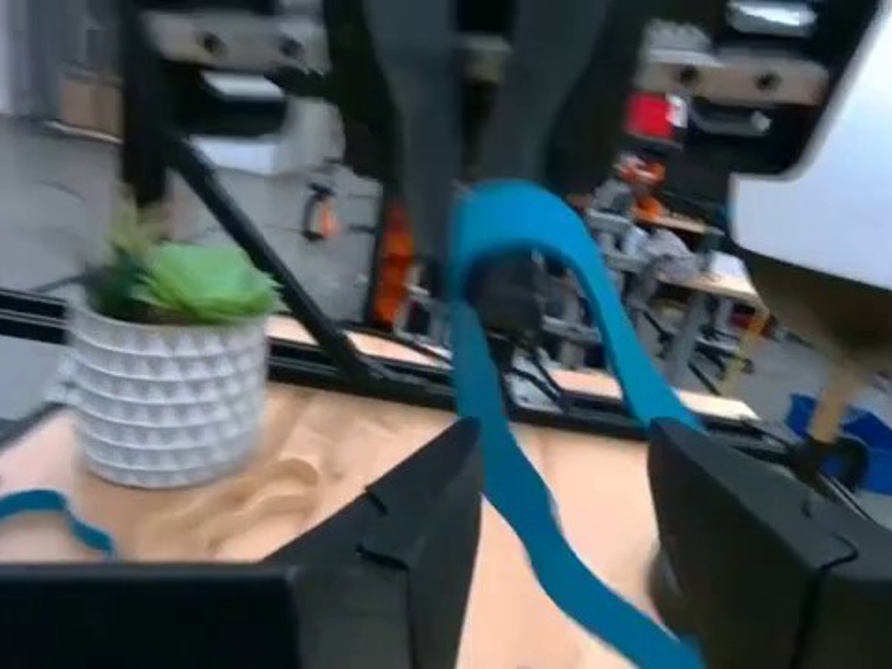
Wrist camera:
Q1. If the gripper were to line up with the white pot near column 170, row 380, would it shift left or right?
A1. Left, as far as I can tell.

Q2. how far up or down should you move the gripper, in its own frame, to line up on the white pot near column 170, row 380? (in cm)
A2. Shift 11.2 centimetres down.

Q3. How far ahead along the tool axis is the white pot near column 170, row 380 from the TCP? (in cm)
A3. Roughly 27.2 centimetres ahead of the tips.

